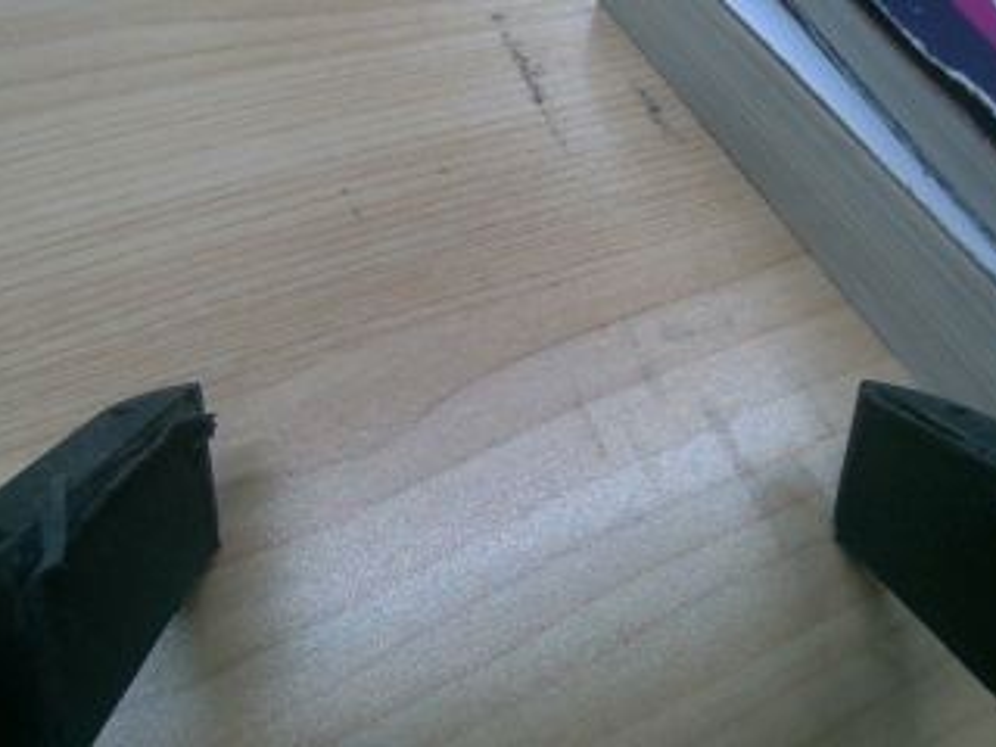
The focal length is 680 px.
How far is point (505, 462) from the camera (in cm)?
10.3
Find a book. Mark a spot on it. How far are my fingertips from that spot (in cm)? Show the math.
Where the fingertips would meet: at (513, 418), depth: about 11.4 cm
Book: at (978, 334), depth: about 9.6 cm
Ahead = object depth - fingertip depth = 9.6 - 11.4 = -1.8 cm
Right of the fingertips: about 6.5 cm
Down from the fingertips: about -1.3 cm
Straight-line distance = sqrt(ahead^2 + right^2 + down^2) = sqrt((-1.8)^2 + 6.5^2 + (-1.3)^2) = 6.9 cm
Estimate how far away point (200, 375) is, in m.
0.111
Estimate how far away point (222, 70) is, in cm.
14.3
